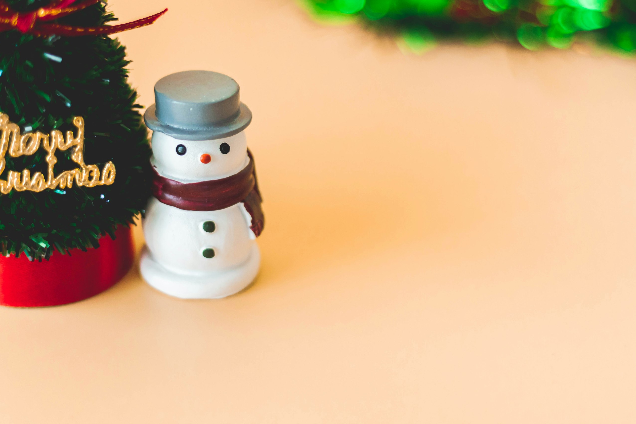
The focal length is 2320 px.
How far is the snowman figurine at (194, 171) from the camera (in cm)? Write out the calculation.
Edges: (207, 71), (200, 299)
True size ≈ 4.9 cm
Apparent size = √((207 − 200)² + (299 − 71)²) = 228 px
Distance = focal length × true size / apparent size = 2320 × 4.9 / 228 = 49.9 cm
